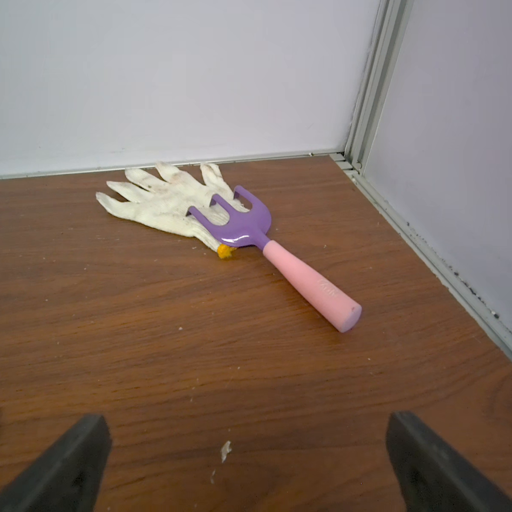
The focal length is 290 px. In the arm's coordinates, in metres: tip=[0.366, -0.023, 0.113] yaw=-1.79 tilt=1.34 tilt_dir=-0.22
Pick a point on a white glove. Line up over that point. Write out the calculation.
White glove: pixel (157, 205)
Going straight down, the gripper lands at: (237, 504)
Error right in the picture ≈ -0.103 m
Error up in the picture ≈ 0.277 m
Picture right, in the arm's axes = (cos(yaw), sin(yaw)) = (cos(-1.79), sin(-1.79)) = (-0.217, -0.976)
Picture up, in the arm's axes = (-sin(yaw), cos(yaw)) = (0.976, -0.217)
Move = error right × picture right + error up × picture up = -0.103 × (-0.217, -0.976) + 0.277 × (0.976, -0.217) = (0.293, 0.040) m
Goal = tip + move = (0.366, -0.023) + (0.293, 0.040) = (0.659, 0.017) m
Length of the move = √(0.293² + 0.040²) = 0.296 m
Lined up before moving (within 0.02 m)? 0.296 ≥ 0.02, so no
